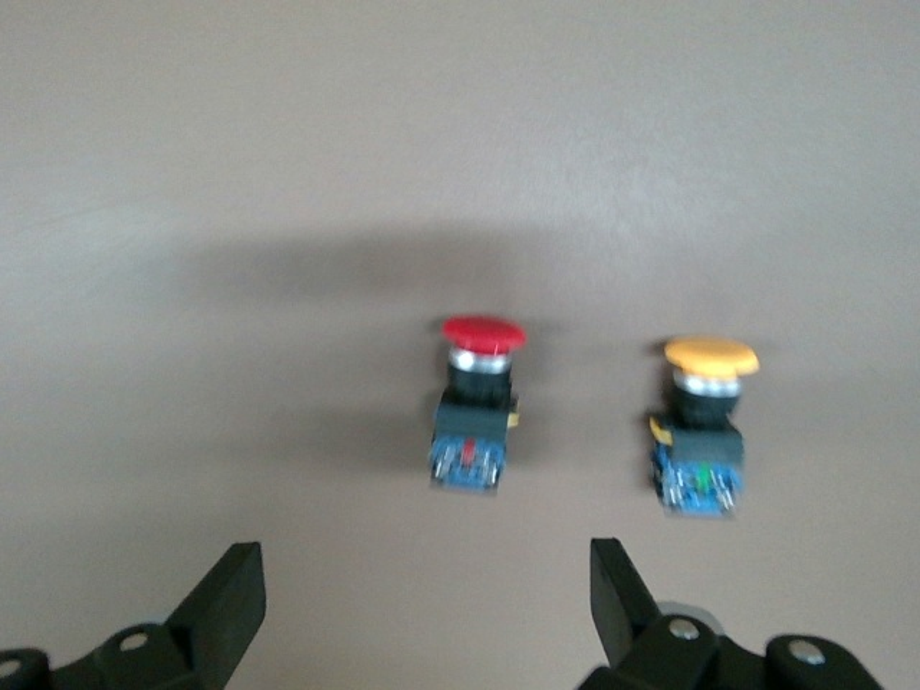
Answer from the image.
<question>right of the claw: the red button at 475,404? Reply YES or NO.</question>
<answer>YES</answer>
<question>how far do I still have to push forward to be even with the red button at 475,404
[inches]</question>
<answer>3.6 inches ahead.</answer>
